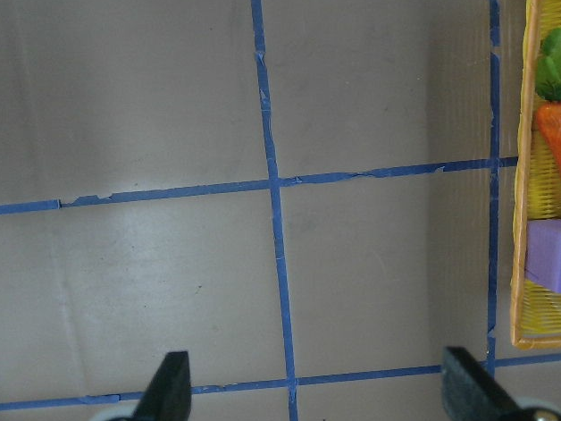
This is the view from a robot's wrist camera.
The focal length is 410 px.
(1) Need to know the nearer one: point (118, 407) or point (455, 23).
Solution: point (455, 23)
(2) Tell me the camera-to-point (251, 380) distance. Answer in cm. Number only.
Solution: 48.8
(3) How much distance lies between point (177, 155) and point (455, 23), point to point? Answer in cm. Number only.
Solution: 31.1
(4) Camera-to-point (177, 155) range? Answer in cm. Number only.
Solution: 43.4
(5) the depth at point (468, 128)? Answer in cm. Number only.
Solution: 42.6
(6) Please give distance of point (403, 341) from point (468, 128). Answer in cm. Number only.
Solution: 24.9
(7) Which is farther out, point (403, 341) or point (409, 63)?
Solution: point (403, 341)
